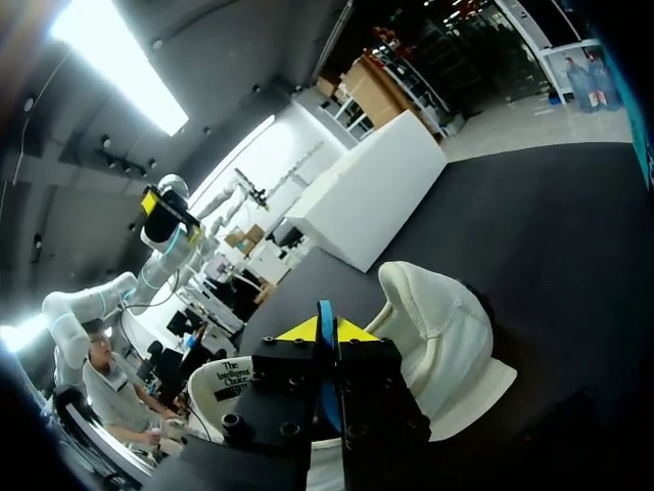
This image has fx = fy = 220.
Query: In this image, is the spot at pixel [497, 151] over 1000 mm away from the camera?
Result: yes
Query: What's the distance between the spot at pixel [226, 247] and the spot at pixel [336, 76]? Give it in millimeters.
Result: They're about 4321 mm apart.
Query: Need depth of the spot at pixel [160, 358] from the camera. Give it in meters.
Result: 1.637 m from the camera.
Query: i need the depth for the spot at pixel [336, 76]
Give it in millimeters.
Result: Maybe 3665 mm.
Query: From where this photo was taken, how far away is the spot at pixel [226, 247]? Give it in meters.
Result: It's 4.083 m away.
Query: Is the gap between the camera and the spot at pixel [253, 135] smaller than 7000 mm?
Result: yes
